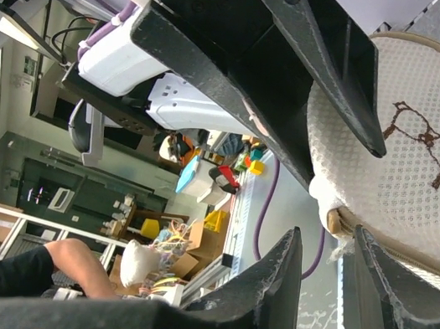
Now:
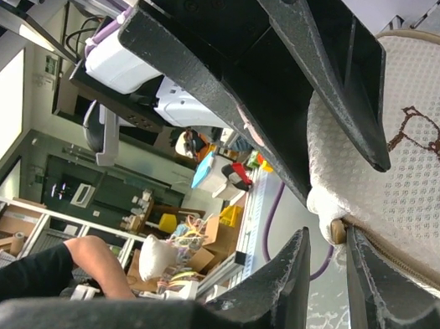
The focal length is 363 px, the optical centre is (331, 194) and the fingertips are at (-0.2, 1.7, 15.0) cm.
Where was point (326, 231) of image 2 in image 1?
[324, 220]
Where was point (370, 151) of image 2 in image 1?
[367, 138]
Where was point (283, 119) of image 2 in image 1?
[283, 112]
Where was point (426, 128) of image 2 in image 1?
[416, 121]
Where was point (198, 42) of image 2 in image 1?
[204, 40]
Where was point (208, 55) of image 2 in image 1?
[214, 52]
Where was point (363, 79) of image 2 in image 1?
[358, 75]
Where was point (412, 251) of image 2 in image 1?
[403, 234]
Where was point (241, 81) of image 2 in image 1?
[245, 77]
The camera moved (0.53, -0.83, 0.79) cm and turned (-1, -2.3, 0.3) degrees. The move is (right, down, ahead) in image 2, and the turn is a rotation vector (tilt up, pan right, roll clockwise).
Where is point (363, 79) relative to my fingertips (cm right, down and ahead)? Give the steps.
Same point in image 1: (358, 75)
Lens distortion: small
Without the rotation = (358, 75) rotated by (1, 2.3, -0.3) degrees = (372, 67)
Parallax in y = 67 - 79 = -12 px
Pixels from centre = 67 - 194 = -127 px
Depth = (focal length · move down - pixels from centre · move ahead) / parallax = (363 · (-0.83) - (-127) · 0.79) / (-12) = (-301.29 - (-100.33)) / (-12) = -200.96 / (-12) = 16.7 cm
Right of the camera = (x - centre x) · depth / focal length = (363 - 331) · 16.7 / 363 = 1.5 cm
Down from the camera = (y - centre y) · depth / focal length = (79 - 194) · 16.7 / 363 = -5.3 cm
From the fingertips = (right, down, depth) - fingertips = (1.5, -5.3, 16.7) - (-0.2, 1.7, 15.0) = (1.7, -7.0, 1.7) cm
Between the fingers? no
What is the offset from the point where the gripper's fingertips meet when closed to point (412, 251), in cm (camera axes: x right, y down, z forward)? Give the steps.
Same point in image 1: (403, 234)
Lens distortion: small
Without the rotation = (403, 234) rotated by (1, 2.3, -0.3) degrees = (418, 228)
Parallax in y = 228 - 251 = -23 px
Pixels from centre = 228 - 194 = 34 px
Depth = (focal length · move down - pixels from centre · move ahead) / parallax = (363 · (-0.83) - 34 · 0.79) / (-23) = (-301.29 - 26.86) / (-23) = -328.15 / (-23) = 14.3 cm
Right of the camera = (x - centre x) · depth / focal length = (412 - 331) · 14.3 / 363 = 3.2 cm
Down from the camera = (y - centre y) · depth / focal length = (251 - 194) · 14.3 / 363 = 2.2 cm
From the fingertips = (right, down, depth) - fingertips = (3.2, 2.2, 14.3) - (-0.2, 1.7, 15.0) = (3.4, 0.5, -0.7) cm
Between the fingers? maybe
